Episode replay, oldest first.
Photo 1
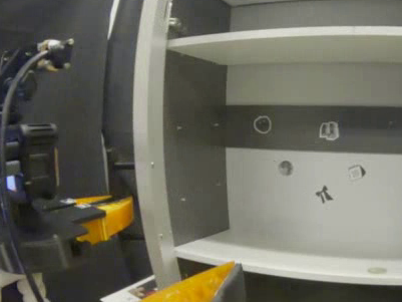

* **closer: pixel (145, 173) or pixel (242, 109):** pixel (145, 173)
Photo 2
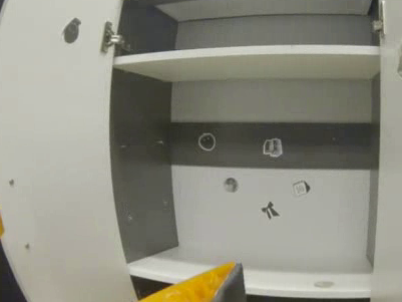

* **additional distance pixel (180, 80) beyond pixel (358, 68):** 28 cm
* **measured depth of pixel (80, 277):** 48 cm
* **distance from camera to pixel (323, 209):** 75 cm
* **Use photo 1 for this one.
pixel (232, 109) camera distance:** 84 cm
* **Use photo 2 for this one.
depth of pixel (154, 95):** 76 cm
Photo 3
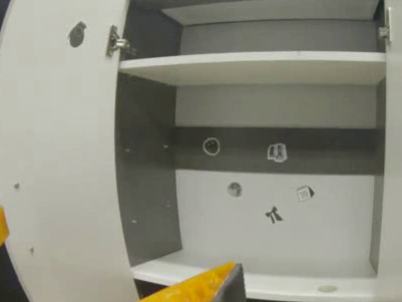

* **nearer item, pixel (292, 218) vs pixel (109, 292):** pixel (109, 292)
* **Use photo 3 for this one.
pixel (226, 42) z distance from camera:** 78 cm
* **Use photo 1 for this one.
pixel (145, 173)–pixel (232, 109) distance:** 39 cm
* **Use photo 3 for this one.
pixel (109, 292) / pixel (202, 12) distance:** 68 cm
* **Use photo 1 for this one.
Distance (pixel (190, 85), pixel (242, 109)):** 21 cm
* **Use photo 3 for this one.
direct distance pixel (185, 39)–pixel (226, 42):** 12 cm
